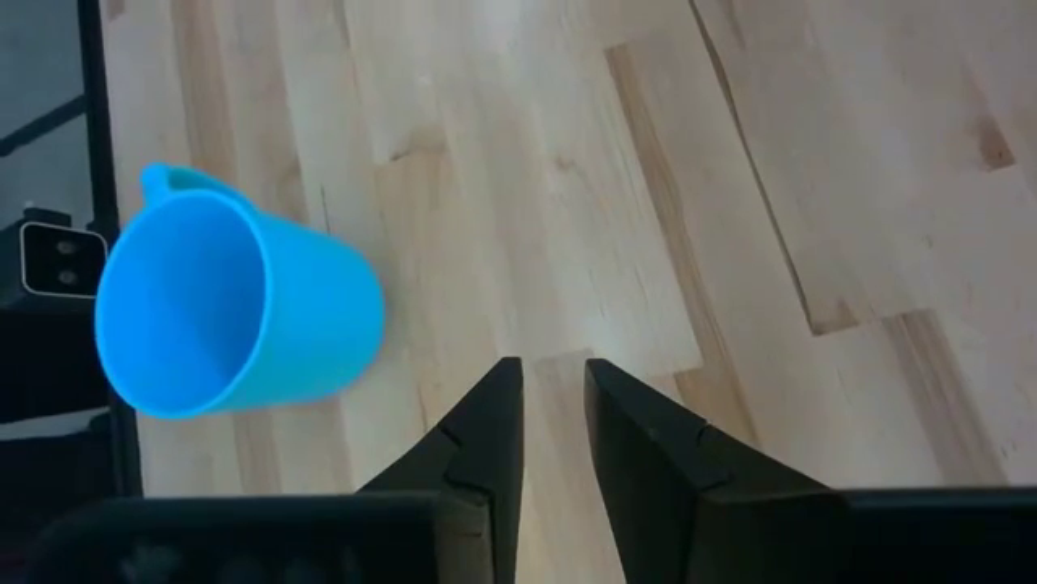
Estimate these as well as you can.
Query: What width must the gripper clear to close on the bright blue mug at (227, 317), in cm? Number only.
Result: 7.7
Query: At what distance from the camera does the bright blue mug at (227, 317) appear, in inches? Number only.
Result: 10.0
